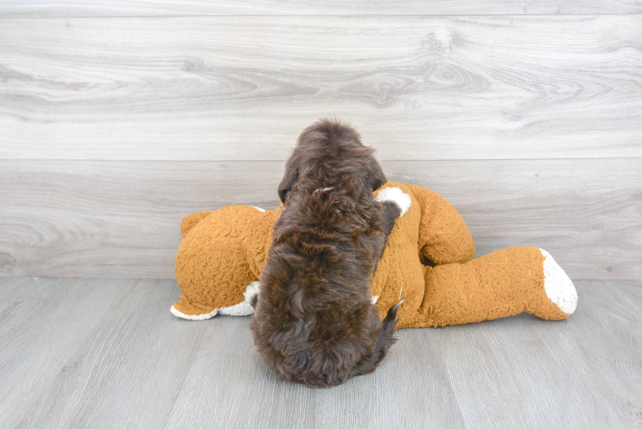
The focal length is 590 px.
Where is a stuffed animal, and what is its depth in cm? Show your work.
Location: (400, 270)
Opposite edges: (177, 257), (574, 286)
Span in pixels = sqrt((574 - 177)^2 + (286 - 257)^2) = 398 px
Actual span: about 56.0 cm
Distance = focal length * actual span / span in pixels = 590 * 56.0 / 398 = 83.0 cm
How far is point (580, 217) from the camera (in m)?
0.940
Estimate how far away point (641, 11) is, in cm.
85.8
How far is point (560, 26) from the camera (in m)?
0.865
